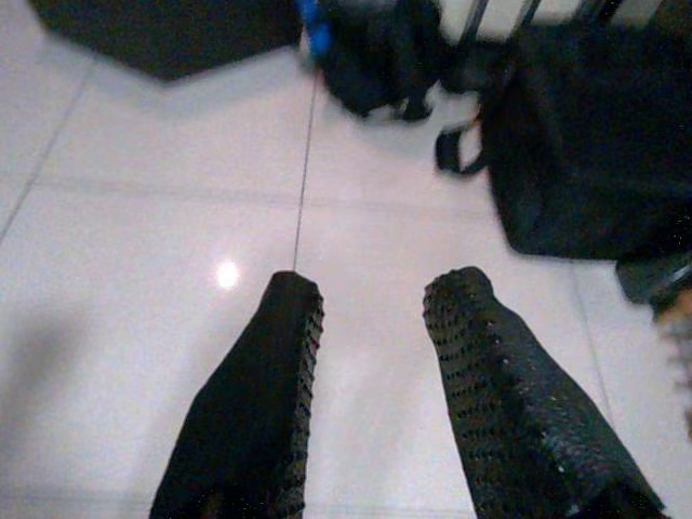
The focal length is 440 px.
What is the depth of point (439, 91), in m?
1.110
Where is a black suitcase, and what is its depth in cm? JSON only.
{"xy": [556, 130], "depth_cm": 73.6}
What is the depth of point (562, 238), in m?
0.808
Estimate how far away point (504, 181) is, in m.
0.884
